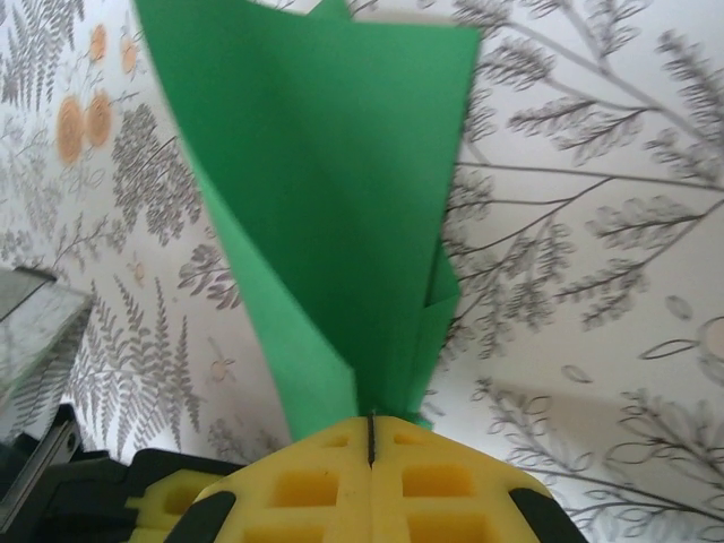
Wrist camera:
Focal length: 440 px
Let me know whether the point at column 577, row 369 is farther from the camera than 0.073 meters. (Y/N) Y
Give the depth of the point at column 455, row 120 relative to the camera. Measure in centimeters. 10.9
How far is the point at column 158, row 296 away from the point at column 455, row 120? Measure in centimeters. 15.8
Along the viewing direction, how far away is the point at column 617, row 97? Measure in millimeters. 88
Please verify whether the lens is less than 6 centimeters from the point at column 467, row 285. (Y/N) N
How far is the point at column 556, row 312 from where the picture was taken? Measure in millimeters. 97
